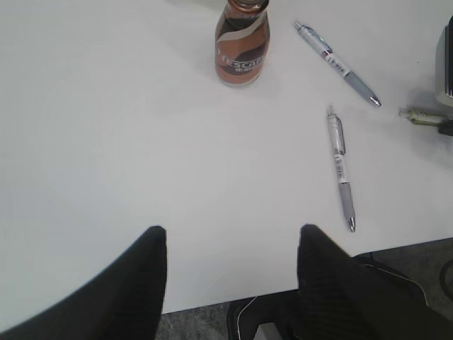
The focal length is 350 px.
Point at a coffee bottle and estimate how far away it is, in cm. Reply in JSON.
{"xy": [243, 32], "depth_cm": 32.4}
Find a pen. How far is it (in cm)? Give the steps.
Pixel: (306, 32)
Edges: (295, 21), (380, 106)
Apparent span = sqrt((380 - 295)**2 + (106 - 21)**2) = 120 px
Actual span ~ 15.1 cm
Depth = focal length * actual span / apparent span = 350 * 15.1 / 120 = 44.0 cm
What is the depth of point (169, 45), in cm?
43.5
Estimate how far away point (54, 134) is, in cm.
40.5
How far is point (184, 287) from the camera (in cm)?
37.4
